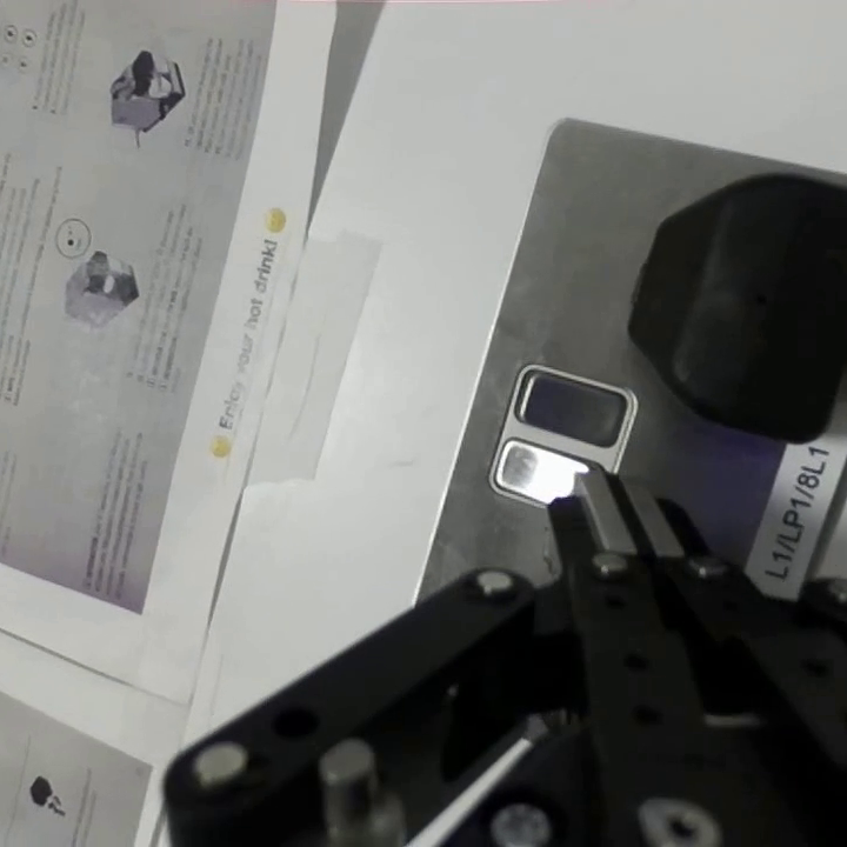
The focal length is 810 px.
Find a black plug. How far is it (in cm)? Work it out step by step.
Position in the image: (766, 257)
Edges: (714, 422), (790, 175)
Apparent size = √((790 - 714)² + (422 - 175)²) = 258 px
Actual size ≈ 4.9 cm
Distance = focal length · actual size / apparent size = 810 · 4.9 / 258 = 15.4 cm
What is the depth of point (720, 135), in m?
0.182
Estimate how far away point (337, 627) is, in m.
0.217
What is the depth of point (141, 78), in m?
0.222
